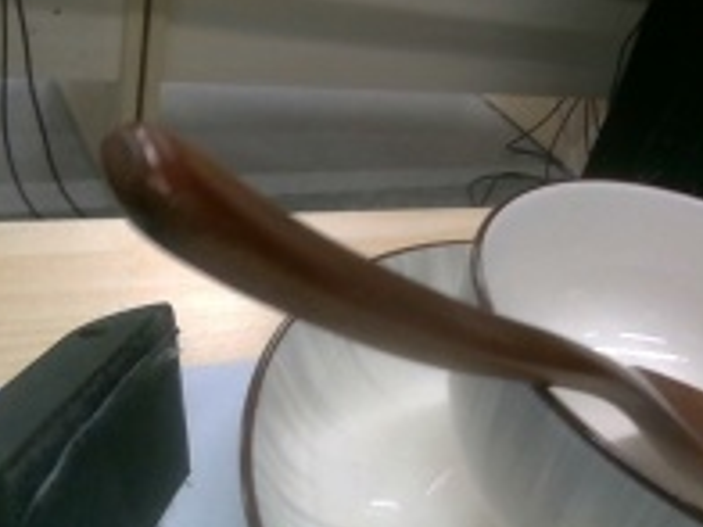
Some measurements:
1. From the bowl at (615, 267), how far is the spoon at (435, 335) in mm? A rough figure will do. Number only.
110
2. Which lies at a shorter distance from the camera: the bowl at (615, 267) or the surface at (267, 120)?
bowl at (615, 267)
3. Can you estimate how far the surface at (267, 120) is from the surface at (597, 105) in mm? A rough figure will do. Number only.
790
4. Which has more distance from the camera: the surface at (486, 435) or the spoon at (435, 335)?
surface at (486, 435)
